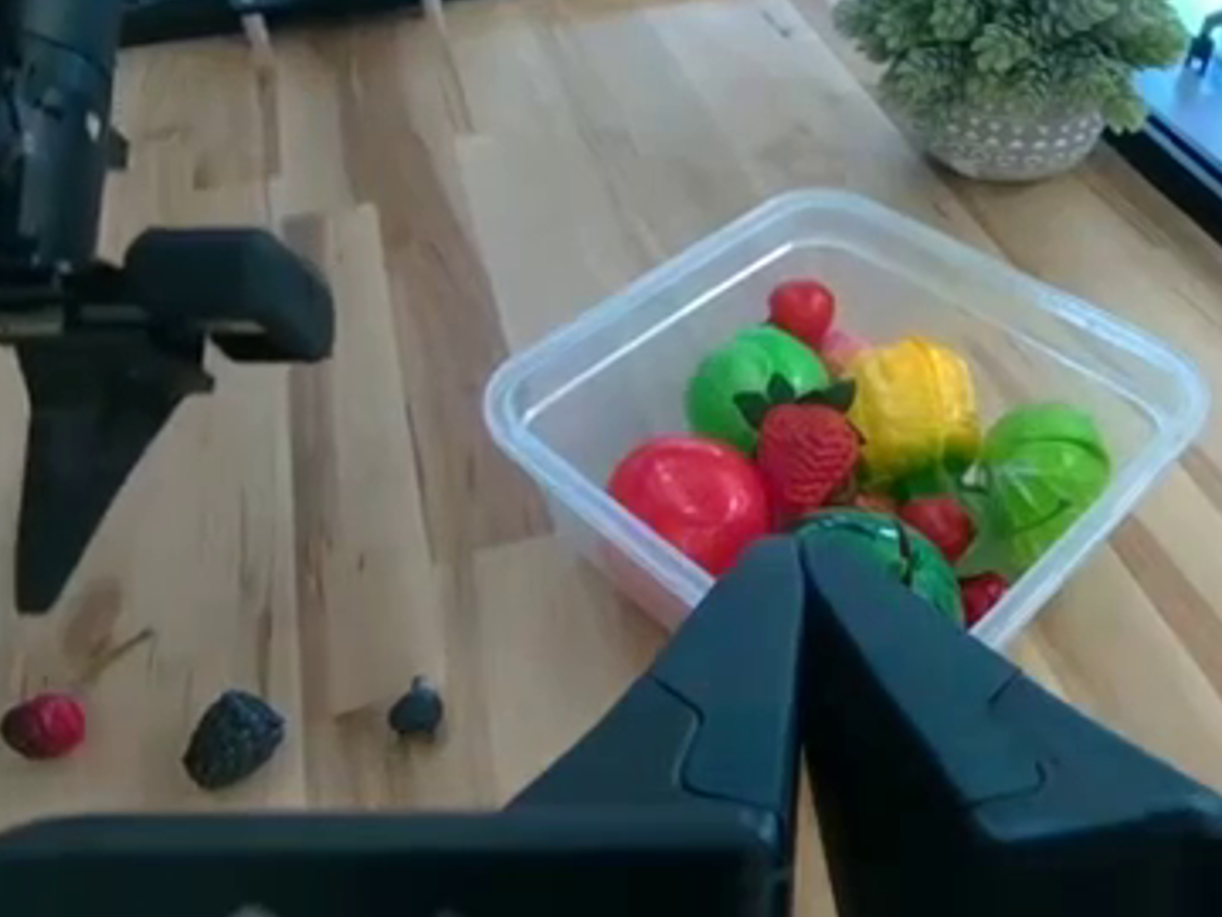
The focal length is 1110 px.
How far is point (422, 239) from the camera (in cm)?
51.2
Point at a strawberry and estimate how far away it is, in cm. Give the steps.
Position in the image: (806, 436)
Endpoints: (754, 458), (851, 428)
Size in pixels = sqrt((851 - 754)^2 + (458 - 428)^2) = 102 px
Real size: about 3.2 cm
Depth = focal length * real size / size in pixels = 1110 * 3.2 / 102 = 34.8 cm
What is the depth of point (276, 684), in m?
0.341
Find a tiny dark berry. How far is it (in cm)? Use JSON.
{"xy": [232, 745], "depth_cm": 31.4}
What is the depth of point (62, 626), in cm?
35.8
